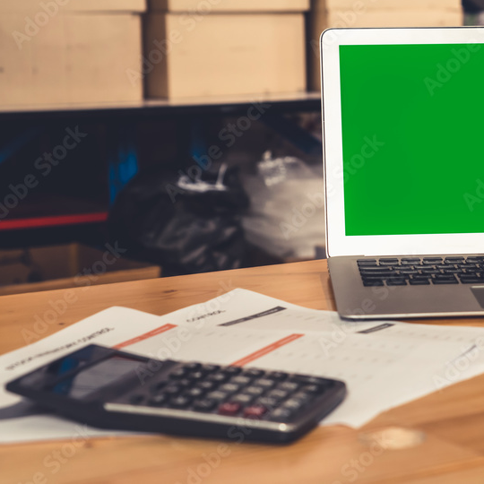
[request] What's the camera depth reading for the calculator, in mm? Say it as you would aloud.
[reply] nine hundred one millimetres
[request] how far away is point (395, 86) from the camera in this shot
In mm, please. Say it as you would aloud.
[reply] one thousand one hundred fifty-seven millimetres
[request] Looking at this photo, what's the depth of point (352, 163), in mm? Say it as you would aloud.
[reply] one thousand one hundred fifty millimetres
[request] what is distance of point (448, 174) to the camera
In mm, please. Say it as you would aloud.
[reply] one thousand one hundred fifty-four millimetres
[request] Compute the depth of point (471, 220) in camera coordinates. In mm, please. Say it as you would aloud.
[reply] one thousand one hundred fifty-two millimetres
